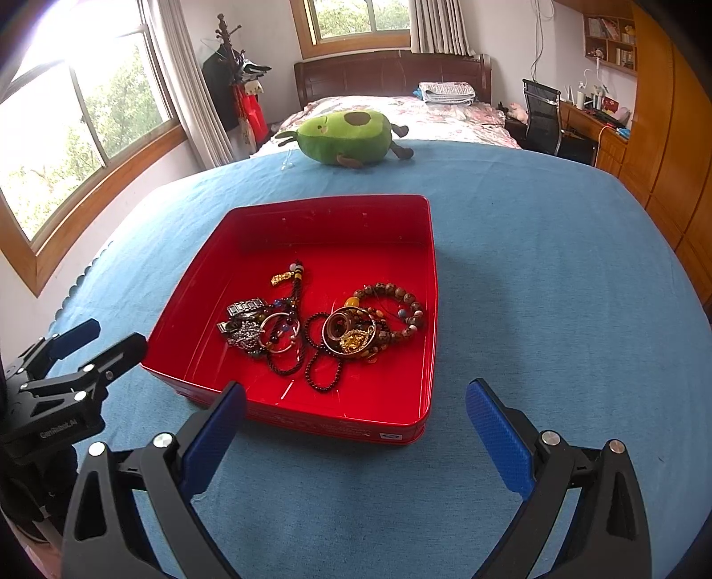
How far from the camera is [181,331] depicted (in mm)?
248

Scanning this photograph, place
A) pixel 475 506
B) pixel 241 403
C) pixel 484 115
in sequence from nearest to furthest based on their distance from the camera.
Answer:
pixel 241 403, pixel 475 506, pixel 484 115

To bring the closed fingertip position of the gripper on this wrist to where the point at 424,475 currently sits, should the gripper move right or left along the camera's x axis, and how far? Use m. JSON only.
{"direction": "right", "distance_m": 0.051}

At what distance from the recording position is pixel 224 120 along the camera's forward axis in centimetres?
165.3

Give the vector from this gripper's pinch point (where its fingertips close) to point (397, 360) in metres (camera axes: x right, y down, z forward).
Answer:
(0.036, 0.013, 0.106)

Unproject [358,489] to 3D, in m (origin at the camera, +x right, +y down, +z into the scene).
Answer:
(0.002, 0.141, 0.174)

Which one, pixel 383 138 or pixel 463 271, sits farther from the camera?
pixel 383 138

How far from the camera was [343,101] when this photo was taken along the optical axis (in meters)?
1.856

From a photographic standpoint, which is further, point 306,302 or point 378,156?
point 378,156

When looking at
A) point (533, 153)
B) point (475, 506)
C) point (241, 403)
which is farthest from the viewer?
point (533, 153)

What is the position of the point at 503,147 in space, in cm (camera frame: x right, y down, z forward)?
(33.9, -35.8, 48.6)

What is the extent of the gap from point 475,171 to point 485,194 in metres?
0.085

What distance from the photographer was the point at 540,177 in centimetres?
39.7

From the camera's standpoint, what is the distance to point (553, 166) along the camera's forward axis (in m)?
0.425

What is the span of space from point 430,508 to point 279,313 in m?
0.231

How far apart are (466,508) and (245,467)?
18.3 centimetres

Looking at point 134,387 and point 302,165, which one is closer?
point 134,387

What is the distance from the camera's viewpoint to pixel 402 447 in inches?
7.47

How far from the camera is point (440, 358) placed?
0.754ft

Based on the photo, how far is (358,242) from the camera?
329mm

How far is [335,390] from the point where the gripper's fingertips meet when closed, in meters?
0.106

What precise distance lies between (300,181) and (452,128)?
1526mm

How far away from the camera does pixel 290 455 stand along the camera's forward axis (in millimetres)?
196

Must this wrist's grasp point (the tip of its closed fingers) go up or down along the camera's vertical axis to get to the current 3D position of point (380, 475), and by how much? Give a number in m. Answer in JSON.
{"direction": "down", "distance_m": 0.095}

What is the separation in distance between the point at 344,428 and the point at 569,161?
74.0 centimetres

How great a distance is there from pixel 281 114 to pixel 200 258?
108.87 inches

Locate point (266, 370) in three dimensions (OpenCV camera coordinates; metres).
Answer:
(-0.085, 0.064, 0.247)
